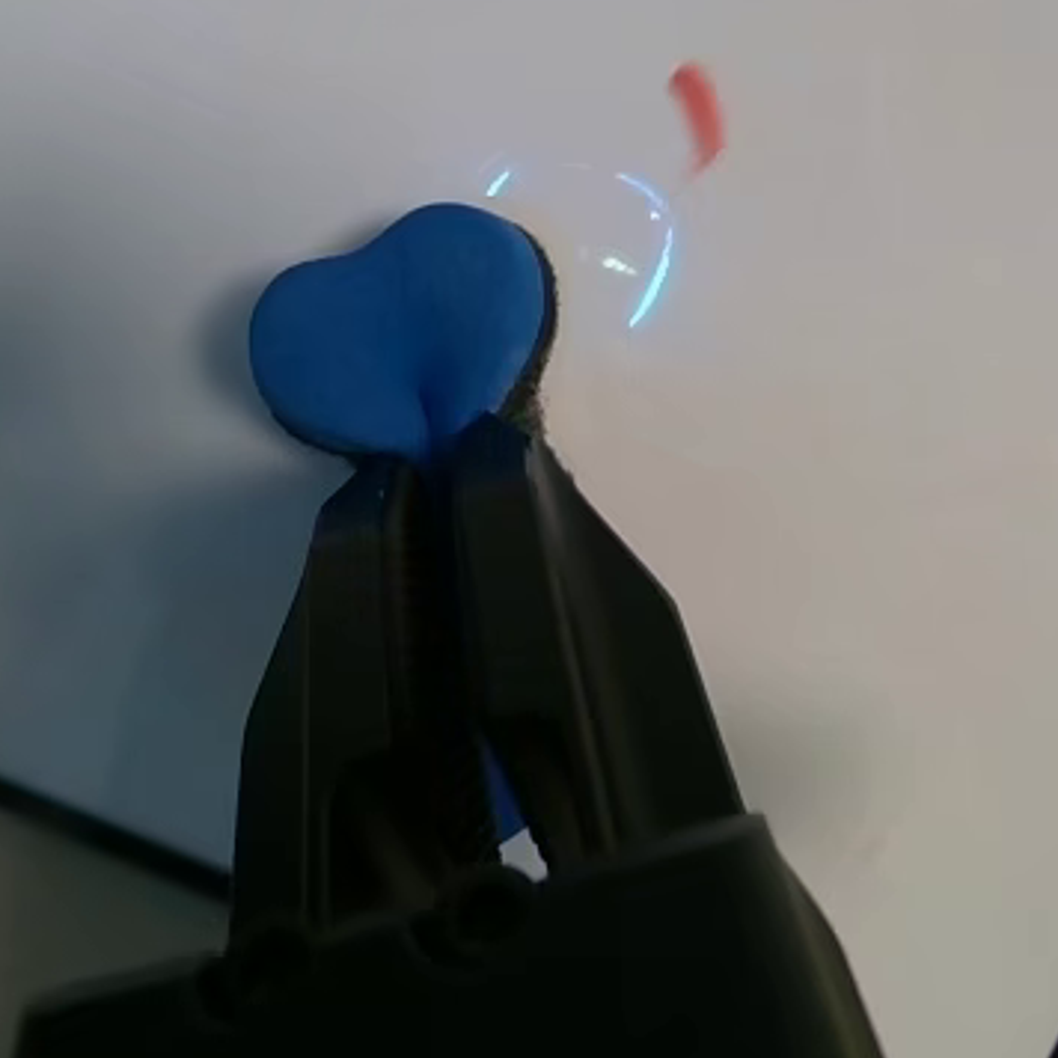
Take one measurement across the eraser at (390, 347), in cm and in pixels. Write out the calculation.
Actual span ≈ 3.5 cm
Opposite edges: (268, 406), (550, 272)
Span in pixels = √((550 − 268)² + (406 − 272)²) = 312 px
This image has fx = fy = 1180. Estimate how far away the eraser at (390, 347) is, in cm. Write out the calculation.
Depth = focal length × actual span / span in pixels = 1180 × 3.5 / 312 = 13.2 cm
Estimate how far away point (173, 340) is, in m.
0.166
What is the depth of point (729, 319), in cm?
15.8
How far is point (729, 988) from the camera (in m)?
0.059
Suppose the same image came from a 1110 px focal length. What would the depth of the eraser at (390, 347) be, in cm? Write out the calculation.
Depth = focal length × actual span / span in pixels = 1110 × 3.5 / 312 = 12.5 cm
